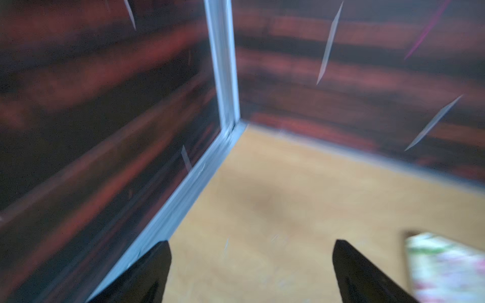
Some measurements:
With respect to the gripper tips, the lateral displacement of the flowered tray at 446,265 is 31.3 centimeters right.
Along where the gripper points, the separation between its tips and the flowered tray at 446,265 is 10.2 centimeters.
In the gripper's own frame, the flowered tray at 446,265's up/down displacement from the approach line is 18.1 centimeters down.
